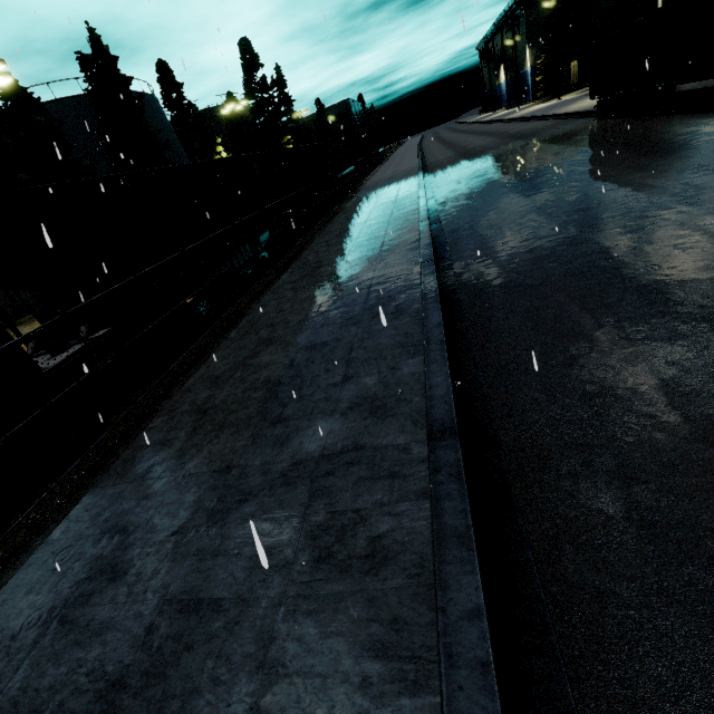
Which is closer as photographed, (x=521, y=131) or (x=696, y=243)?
(x=696, y=243)

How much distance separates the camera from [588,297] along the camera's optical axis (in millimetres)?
5656

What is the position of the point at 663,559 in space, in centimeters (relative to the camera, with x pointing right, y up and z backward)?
(218, -144, -254)

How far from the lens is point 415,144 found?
247 ft

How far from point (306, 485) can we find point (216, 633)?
143cm

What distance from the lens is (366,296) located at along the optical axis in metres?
8.26

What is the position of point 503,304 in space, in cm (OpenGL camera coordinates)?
(262, 95, -638)

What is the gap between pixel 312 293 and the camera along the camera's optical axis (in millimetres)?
9797

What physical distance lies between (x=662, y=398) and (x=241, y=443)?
4.97m

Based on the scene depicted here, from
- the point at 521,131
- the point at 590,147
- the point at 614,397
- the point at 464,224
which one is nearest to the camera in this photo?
the point at 614,397

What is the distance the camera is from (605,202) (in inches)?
355

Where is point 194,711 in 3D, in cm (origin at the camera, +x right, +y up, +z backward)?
(-112, -245, -247)

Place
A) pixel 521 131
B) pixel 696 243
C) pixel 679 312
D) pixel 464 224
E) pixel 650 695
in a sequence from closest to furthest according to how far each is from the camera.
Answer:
pixel 650 695 → pixel 679 312 → pixel 696 243 → pixel 464 224 → pixel 521 131

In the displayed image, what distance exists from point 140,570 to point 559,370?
207 inches

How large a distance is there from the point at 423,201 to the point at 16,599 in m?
16.8

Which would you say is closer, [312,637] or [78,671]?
[312,637]

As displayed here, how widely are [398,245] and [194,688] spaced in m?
10.6

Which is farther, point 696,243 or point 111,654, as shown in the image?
point 696,243

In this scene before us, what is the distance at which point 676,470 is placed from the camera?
9.89 feet

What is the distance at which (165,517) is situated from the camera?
13.9ft

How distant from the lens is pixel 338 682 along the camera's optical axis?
2342 mm

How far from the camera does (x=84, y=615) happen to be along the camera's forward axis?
3.44 m

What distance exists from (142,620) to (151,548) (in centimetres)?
82
